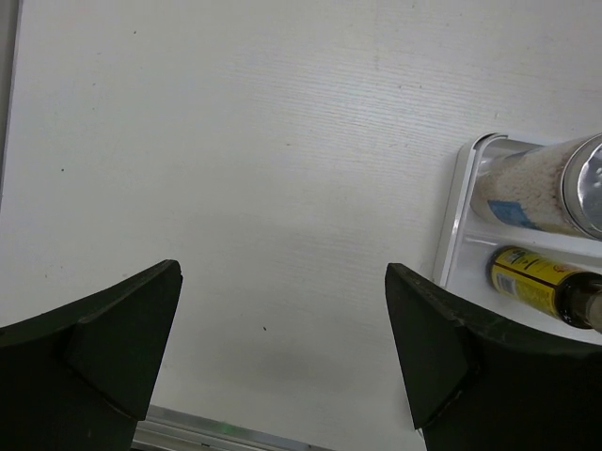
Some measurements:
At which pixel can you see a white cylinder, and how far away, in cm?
(536, 189), 21.7 centimeters
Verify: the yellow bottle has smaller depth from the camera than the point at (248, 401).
Yes.
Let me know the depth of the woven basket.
I can't see the woven basket here.
